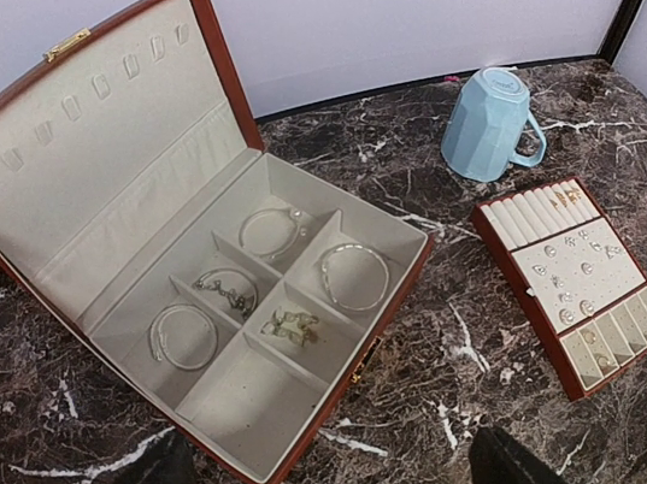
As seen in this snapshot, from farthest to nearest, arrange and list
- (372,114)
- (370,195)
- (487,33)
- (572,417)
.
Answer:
(487,33)
(372,114)
(370,195)
(572,417)

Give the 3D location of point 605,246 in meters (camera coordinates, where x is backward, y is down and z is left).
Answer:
(-0.369, 0.005, -0.299)

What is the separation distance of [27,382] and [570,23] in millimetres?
944

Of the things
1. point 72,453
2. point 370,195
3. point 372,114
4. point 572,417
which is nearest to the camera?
point 72,453

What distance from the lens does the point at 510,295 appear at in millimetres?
363

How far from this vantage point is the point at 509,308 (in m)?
0.355

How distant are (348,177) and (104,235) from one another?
0.256 metres

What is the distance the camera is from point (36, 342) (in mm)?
322

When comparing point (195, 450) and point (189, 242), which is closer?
point (195, 450)

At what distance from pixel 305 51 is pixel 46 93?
12.85 inches

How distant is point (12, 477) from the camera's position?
25.0 centimetres

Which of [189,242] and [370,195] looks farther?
[370,195]

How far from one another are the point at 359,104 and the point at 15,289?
0.463m

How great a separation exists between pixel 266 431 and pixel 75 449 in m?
0.168

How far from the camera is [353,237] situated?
1.260 ft

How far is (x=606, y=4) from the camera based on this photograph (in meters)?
0.576

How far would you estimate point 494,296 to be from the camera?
36.2cm

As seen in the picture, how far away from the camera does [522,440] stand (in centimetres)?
28.8

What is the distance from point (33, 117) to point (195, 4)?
5.85 inches

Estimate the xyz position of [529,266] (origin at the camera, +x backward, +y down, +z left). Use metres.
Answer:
(-0.352, 0.023, -0.191)

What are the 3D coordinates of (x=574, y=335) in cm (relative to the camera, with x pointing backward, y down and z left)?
(-31.6, 8.4, -22.3)

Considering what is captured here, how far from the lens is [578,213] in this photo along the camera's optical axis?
391mm
